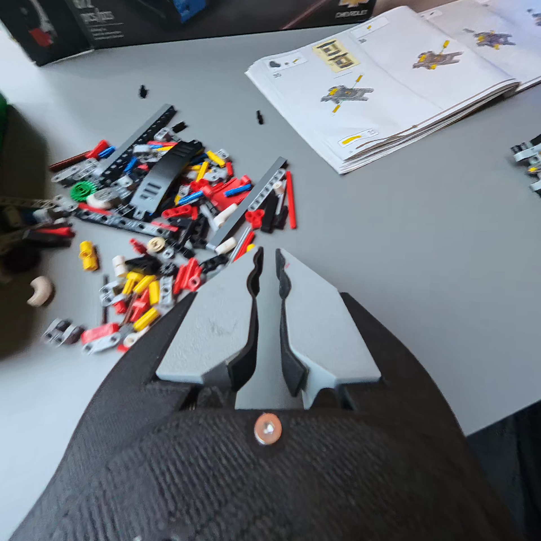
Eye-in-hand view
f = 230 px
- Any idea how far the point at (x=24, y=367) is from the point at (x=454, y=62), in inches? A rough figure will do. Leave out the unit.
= 21
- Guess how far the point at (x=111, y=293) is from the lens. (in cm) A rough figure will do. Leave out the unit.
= 16
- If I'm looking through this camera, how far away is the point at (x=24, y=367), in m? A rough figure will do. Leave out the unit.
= 0.15
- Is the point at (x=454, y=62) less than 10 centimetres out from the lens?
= no
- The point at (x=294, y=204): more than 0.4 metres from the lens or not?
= no
